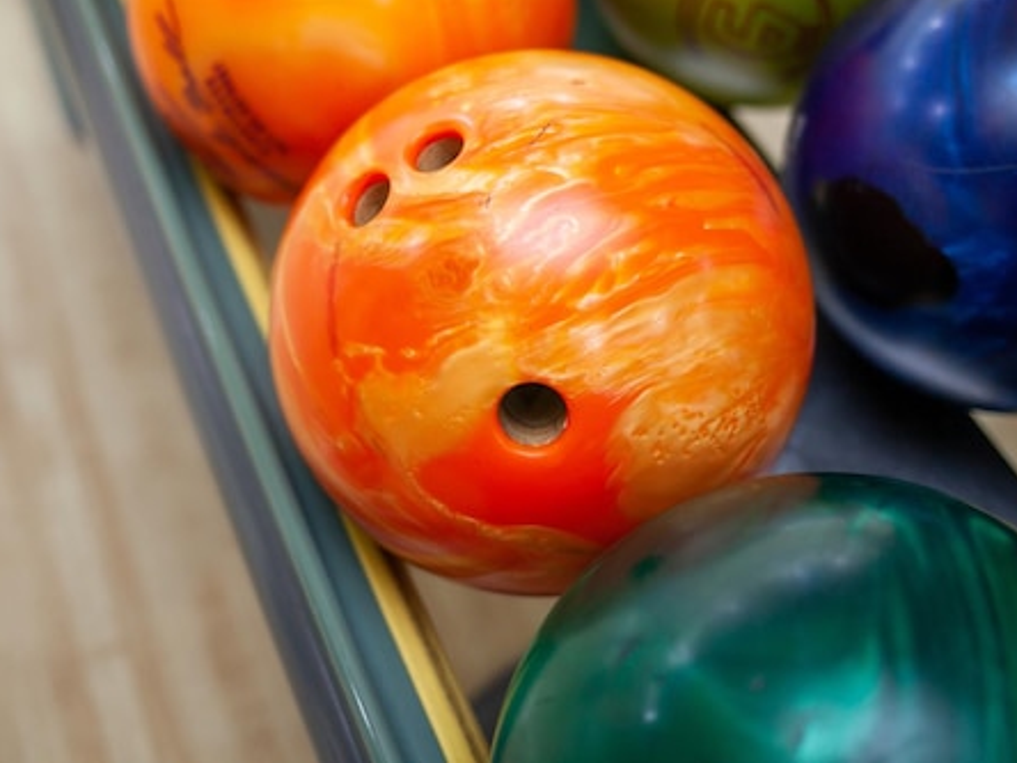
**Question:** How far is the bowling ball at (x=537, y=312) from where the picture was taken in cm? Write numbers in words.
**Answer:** Sixty-seven centimetres

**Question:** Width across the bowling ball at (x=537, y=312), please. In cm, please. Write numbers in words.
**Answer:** Twenty-two centimetres

